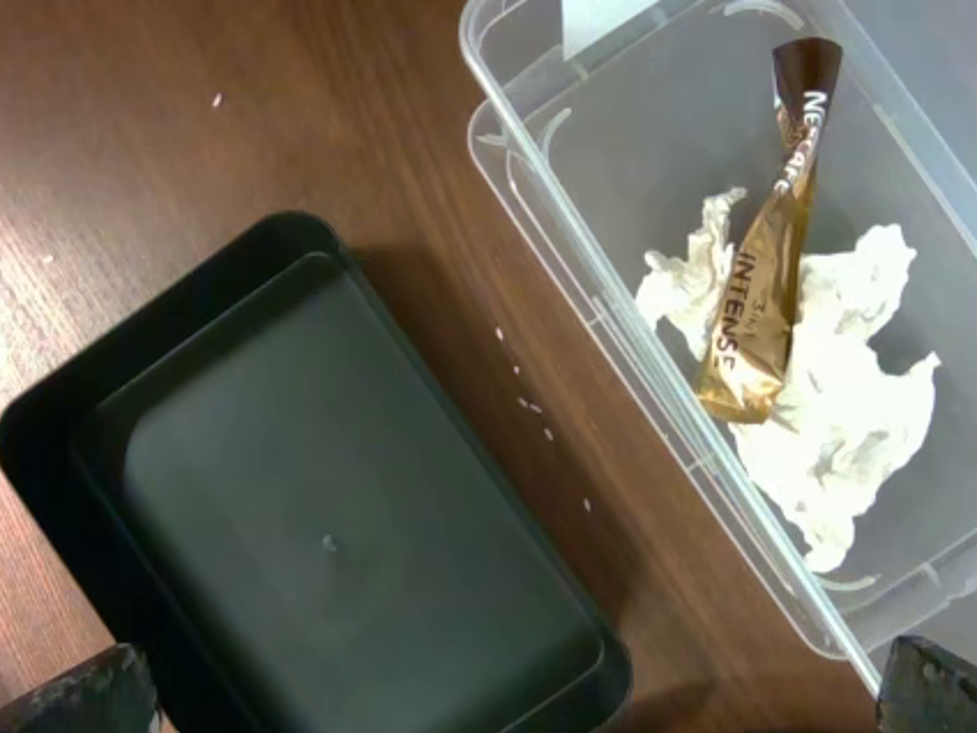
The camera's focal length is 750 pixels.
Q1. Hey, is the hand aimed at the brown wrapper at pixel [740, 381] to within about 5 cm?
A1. no

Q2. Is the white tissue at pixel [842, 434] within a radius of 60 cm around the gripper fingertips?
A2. yes

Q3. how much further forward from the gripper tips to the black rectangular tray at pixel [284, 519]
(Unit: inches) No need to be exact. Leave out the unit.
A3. 9

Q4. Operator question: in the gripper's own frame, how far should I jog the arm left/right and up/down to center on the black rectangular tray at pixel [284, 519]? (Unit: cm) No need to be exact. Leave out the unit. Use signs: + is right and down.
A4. -12, 14

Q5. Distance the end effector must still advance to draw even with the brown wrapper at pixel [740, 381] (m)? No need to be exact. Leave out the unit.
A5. 0.24

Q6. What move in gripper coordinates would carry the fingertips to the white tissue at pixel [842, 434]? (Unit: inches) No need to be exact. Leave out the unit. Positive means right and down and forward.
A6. 6, 3, 9

